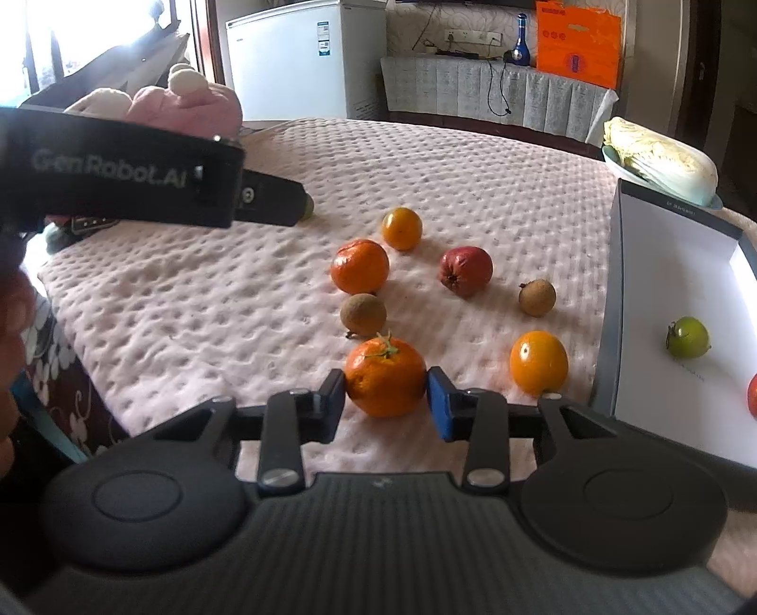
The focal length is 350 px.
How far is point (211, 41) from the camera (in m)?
1.647
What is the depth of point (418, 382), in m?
0.138
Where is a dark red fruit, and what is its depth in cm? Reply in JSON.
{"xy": [466, 270], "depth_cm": 21.7}
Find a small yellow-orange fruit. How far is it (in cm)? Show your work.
Position in the image: (401, 228)
Edges: (384, 217), (420, 241)
Apparent size = √((420 - 384)² + (241 - 217)²) = 43 px
Actual size ≈ 3.3 cm
Distance from the camera = focal length × actual size / apparent size = 350 × 3.3 / 43 = 26.9 cm
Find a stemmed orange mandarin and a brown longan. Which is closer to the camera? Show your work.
Stemmed orange mandarin: pixel (384, 375), depth ≈ 13.5 cm
Brown longan: pixel (363, 314), depth ≈ 20.1 cm
Compare the depths: 13.5 < 20.1
Closer: stemmed orange mandarin
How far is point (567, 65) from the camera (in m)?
1.243
